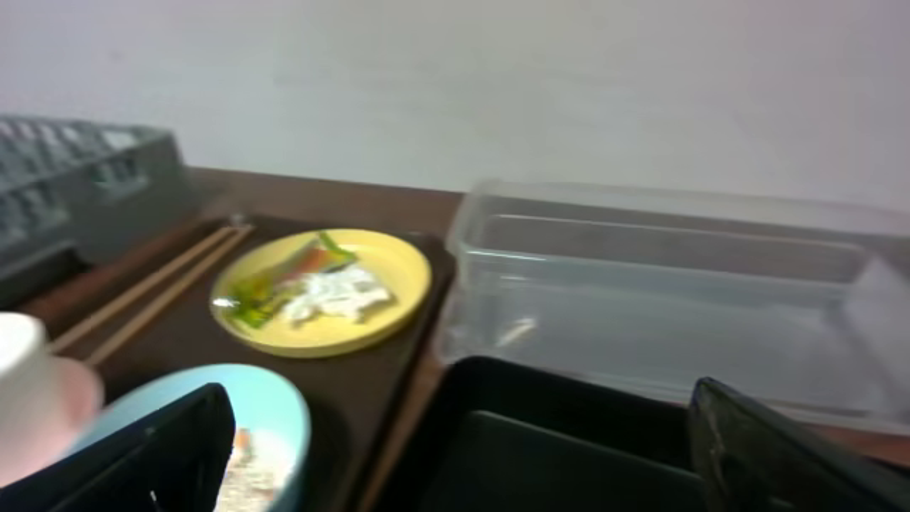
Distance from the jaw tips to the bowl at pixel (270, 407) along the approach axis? Estimated 14.0 centimetres.
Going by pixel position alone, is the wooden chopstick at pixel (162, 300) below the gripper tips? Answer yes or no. No.
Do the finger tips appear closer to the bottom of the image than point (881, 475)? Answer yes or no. No.
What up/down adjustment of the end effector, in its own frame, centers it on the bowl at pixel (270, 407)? The gripper's vertical error to the bowl at pixel (270, 407), expressed in its own frame, is 12.7 centimetres down.
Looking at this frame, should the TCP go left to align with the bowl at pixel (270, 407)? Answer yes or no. Yes
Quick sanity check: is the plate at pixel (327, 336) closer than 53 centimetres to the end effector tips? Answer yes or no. Yes
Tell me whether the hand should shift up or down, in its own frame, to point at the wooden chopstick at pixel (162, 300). You'd move down.
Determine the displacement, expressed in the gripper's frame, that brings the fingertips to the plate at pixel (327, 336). Move 9.9 centimetres to the left, 14.0 centimetres down and 23.2 centimetres forward.
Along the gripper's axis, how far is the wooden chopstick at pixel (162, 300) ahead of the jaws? 28.1 centimetres or so.
